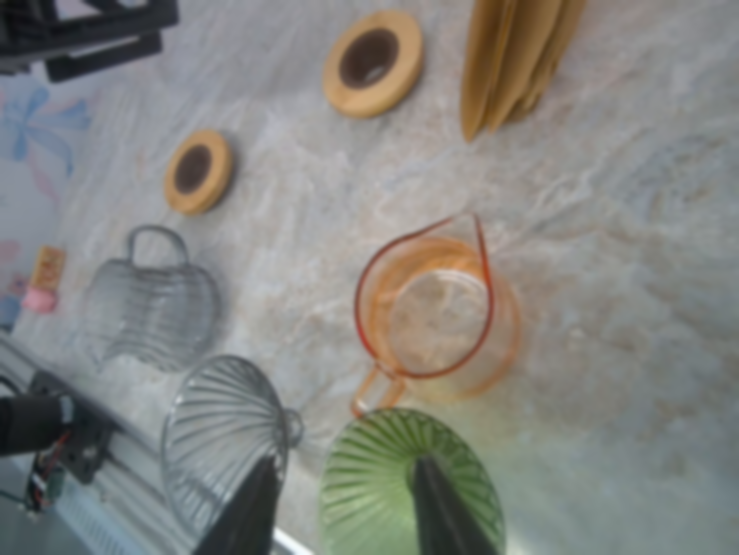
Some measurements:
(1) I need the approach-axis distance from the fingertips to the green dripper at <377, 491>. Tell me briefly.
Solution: 2.6 inches.
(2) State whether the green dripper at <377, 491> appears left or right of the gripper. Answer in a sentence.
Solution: For the green dripper at <377, 491>, it's right.
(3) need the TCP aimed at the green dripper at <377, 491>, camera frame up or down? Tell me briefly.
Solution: Needs to go down.
